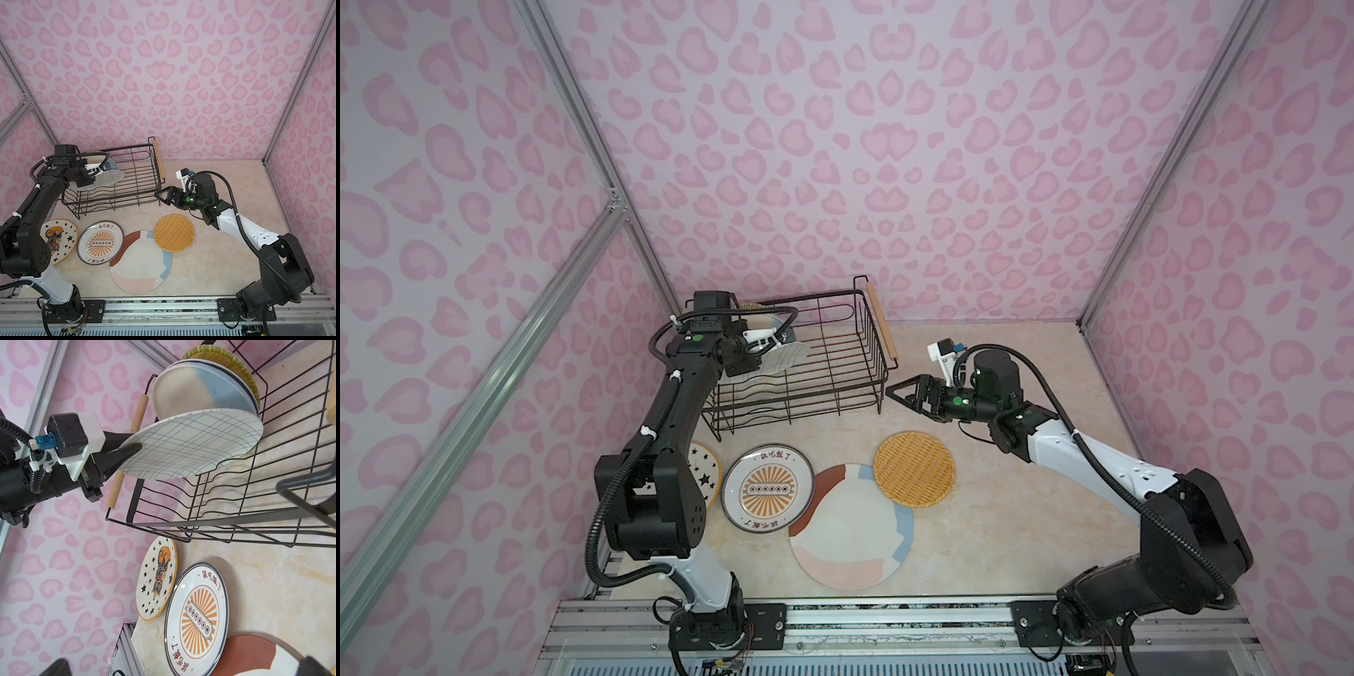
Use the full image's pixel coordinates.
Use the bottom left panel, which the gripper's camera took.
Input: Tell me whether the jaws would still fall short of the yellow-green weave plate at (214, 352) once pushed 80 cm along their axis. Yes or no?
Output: No
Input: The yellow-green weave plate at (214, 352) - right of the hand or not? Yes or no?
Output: Yes
